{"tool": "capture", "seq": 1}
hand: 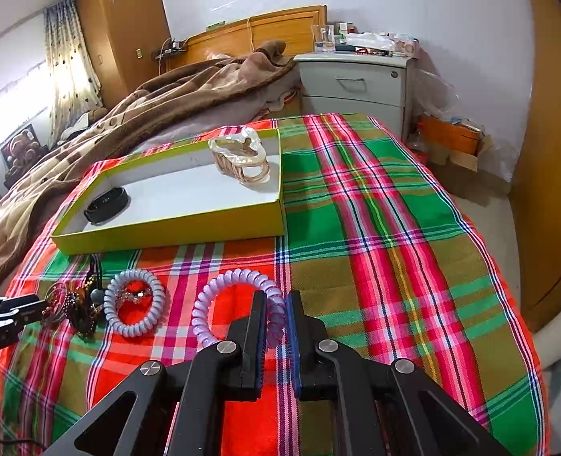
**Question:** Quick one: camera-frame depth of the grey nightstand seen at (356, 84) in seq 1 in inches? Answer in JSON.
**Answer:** {"result_in": 28}

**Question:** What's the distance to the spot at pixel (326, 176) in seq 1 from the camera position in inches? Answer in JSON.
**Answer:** {"result_in": 10}

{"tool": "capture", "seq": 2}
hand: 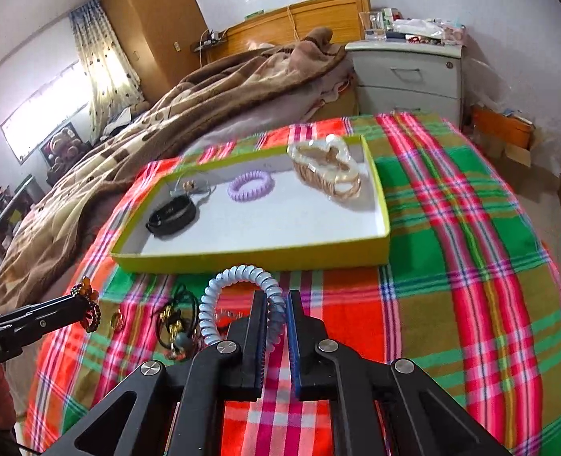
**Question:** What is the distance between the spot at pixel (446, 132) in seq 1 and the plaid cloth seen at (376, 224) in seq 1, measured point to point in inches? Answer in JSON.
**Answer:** {"result_in": 38}

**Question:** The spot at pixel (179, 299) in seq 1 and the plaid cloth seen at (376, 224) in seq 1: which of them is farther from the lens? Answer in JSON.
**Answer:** {"result": "plaid cloth seen at (376, 224) in seq 1"}

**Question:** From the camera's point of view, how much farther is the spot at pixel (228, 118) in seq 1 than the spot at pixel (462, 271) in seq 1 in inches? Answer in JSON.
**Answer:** {"result_in": 21}

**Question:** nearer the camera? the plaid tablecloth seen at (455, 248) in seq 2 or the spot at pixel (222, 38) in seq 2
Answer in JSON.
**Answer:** {"result": "plaid tablecloth seen at (455, 248) in seq 2"}

